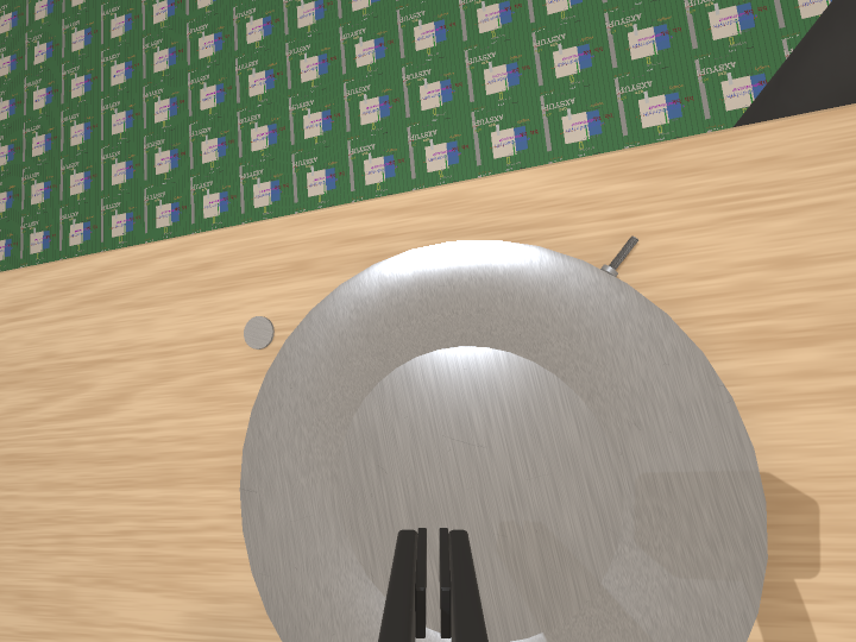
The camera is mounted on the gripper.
Operator: In order to align with the bolt, should the arm translate left or right?
Robot: right
Operator: To aim at the bolt, must I shift up or down in what my camera sees?
Robot: up
Operator: Estimate the distance between the fingertips and the coin. I need it in millimeters.
Robot: approx. 165 millimetres
Operator: Find: distance between gripper tips and the plate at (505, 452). I need it in millimeters.
Robot: approx. 87 millimetres
Operator: I need to point straight at the point at (446, 310). How much left/right, how much up/down (millimeters)?
Robot: 6 millimetres right / 52 millimetres up
Operator: Please state the horizontal and vertical adjustment that aligns the gripper's axis with the point at (747, 598). I need it in millimeters.
Robot: 119 millimetres right / 48 millimetres down
